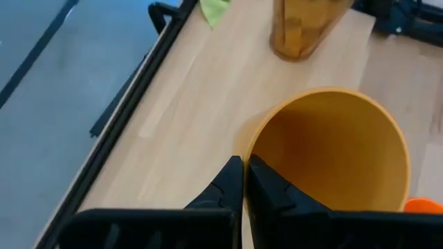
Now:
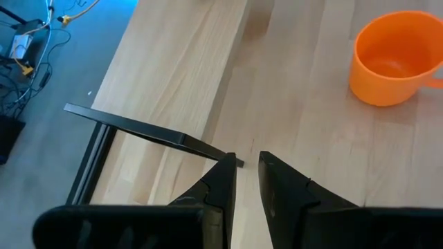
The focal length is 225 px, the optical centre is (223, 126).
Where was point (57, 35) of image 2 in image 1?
out of view
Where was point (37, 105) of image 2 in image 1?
out of view
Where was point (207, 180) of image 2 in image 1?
on the gripper
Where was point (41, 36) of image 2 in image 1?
out of view
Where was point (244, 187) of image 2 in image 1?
out of view
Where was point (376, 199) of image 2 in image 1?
out of view
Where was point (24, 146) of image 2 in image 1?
out of view
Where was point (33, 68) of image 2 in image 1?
out of view
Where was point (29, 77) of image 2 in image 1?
out of view
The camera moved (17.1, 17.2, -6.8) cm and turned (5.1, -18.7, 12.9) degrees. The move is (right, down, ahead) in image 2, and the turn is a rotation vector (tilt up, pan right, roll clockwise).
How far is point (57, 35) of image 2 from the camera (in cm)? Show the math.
Match in image 1: out of view, so can't triangulate
Depth ≈ 253.5 cm
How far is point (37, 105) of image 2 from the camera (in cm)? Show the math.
Match in image 1: out of view, so can't triangulate
Depth ≈ 228.1 cm
